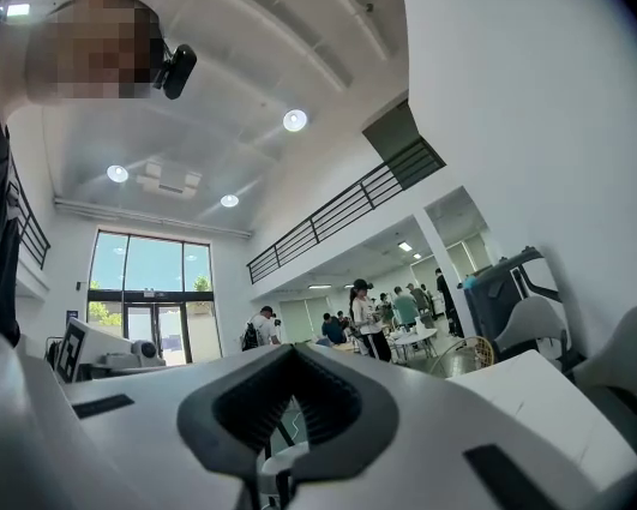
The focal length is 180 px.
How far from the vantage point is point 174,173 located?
11.361 ft

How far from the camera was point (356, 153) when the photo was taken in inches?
142.32

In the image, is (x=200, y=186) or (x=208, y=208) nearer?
(x=200, y=186)

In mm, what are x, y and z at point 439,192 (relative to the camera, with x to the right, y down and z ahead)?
(1872, -950, 2482)

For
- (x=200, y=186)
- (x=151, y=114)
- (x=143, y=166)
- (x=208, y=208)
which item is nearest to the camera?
(x=151, y=114)

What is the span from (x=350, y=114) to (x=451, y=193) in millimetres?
2788

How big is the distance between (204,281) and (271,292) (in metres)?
2.13

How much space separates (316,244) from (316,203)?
993 mm

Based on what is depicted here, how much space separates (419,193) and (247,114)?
3.67 metres

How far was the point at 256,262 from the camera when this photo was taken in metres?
5.67

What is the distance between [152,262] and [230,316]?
2.86 m

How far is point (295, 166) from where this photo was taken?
15.247ft

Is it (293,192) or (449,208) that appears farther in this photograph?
(293,192)

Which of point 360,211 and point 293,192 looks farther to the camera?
point 293,192

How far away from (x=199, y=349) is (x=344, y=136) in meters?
6.60

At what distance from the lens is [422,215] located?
2656 mm

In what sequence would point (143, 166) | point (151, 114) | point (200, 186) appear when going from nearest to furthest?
1. point (151, 114)
2. point (143, 166)
3. point (200, 186)

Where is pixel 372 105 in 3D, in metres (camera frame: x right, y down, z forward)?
(1.228, -3.183, 3.202)

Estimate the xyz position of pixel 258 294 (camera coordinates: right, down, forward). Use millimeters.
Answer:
(-1914, 1281, 5506)

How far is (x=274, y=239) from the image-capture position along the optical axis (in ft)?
16.95

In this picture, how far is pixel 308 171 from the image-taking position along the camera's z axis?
4.45 metres

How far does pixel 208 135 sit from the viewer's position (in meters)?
3.11

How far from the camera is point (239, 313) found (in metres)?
5.00
